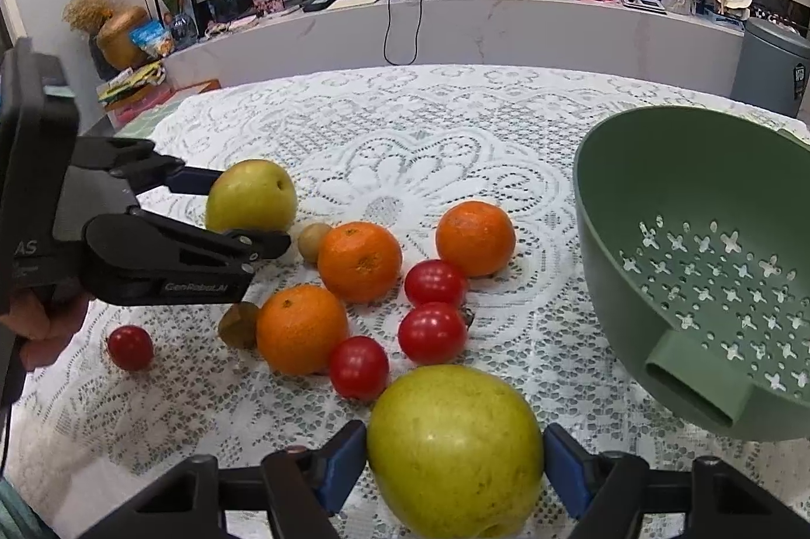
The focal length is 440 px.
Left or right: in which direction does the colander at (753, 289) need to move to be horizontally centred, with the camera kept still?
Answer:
left
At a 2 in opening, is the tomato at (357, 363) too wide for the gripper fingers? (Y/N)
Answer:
N
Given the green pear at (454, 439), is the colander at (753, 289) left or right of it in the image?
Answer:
right
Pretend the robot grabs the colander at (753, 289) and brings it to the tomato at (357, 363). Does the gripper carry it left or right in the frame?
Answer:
left
